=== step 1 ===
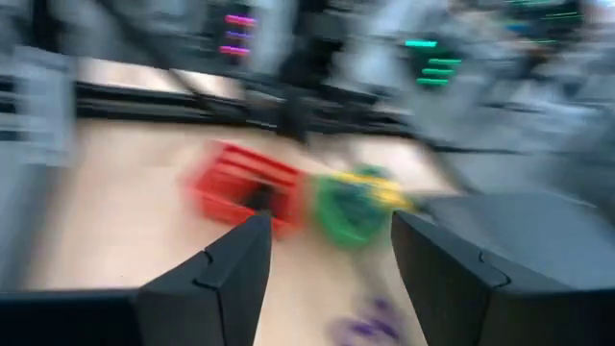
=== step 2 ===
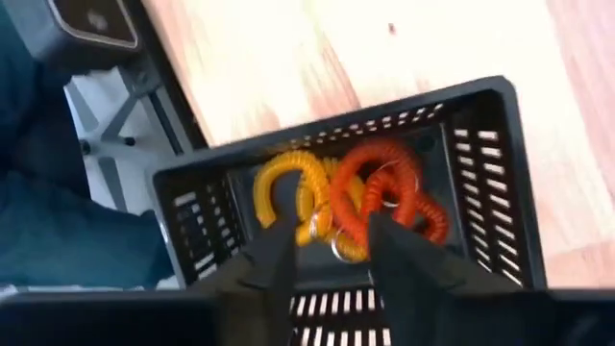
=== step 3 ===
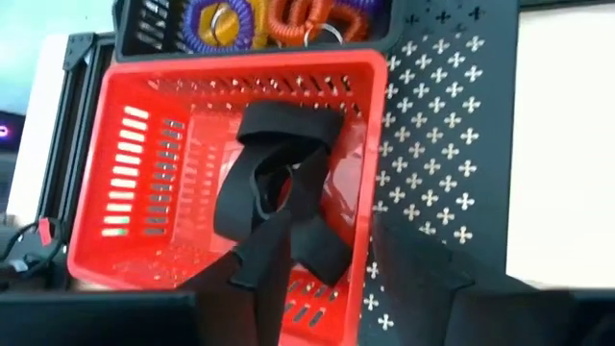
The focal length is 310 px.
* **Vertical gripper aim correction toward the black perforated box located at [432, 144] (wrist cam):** Up.
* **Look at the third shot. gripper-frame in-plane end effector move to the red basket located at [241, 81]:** 4 centimeters left and 4 centimeters up.
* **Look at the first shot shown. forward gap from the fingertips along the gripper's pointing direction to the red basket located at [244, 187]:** 35 centimeters.
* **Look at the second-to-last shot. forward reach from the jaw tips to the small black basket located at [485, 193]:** 3 centimeters.
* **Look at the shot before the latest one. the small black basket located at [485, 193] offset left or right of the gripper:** 7 centimeters right.
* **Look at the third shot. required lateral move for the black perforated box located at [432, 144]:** Right.
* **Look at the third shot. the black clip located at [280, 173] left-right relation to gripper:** Left.
